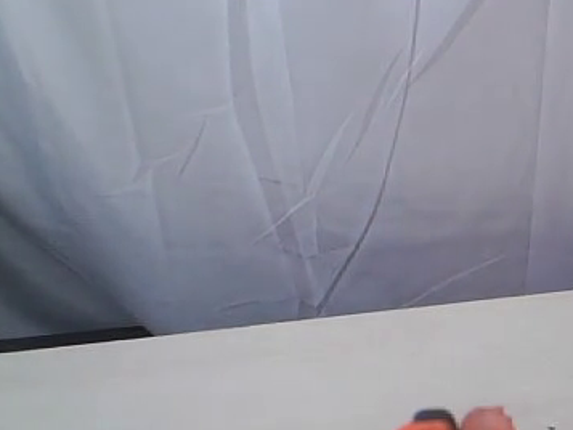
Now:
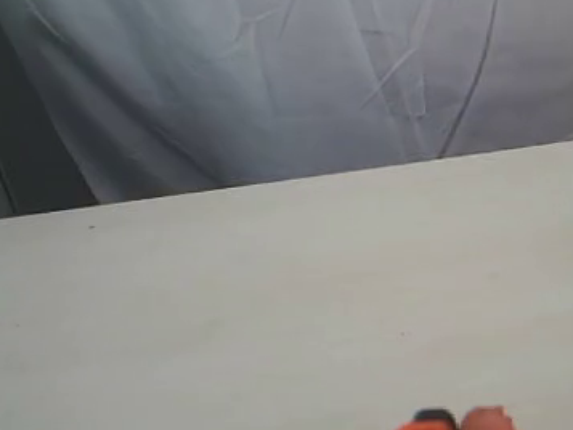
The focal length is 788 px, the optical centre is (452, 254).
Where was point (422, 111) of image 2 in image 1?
[315, 251]
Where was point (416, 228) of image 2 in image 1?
[300, 407]
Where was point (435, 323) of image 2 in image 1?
out of view
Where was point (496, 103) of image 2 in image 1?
[386, 247]
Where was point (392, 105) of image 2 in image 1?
[285, 244]
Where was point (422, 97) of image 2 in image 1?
[316, 239]
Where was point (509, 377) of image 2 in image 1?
out of view
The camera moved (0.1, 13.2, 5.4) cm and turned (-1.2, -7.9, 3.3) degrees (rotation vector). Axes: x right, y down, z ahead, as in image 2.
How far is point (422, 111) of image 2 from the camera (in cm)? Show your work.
Same point in image 1: (315, 251)
Lens distortion: small
With the camera's turn undone = (315, 251) rotated by (1.2, 7.9, -3.3) degrees = (425, 239)
Shift in y = 239 − 111 = 128 px
Pixels from centre = 239 − 254 = -15 px
Depth = (focal length × move down − pixels from centre × move ahead) ÷ shift = (788 × 13.2 − (-15) × 5.4) ÷ 128 = (10401.6 − (-81)) ÷ 128 = 10482.6 ÷ 128 = 81.9 cm
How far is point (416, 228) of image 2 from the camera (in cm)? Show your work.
Same point in image 1: (300, 407)
Lens distortion: small
With the camera's turn undone = (300, 407) rotated by (1.2, 7.9, -3.3) degrees = (419, 393)
Shift in y = 393 − 228 = 165 px
Pixels from centre = 393 − 254 = 139 px
Depth = (focal length × move down − pixels from centre × move ahead) ÷ shift = (788 × 13.2 − 139 × 5.4) ÷ 165 = (10401.6 − 750.6) ÷ 165 = 9651 ÷ 165 = 58.5 cm
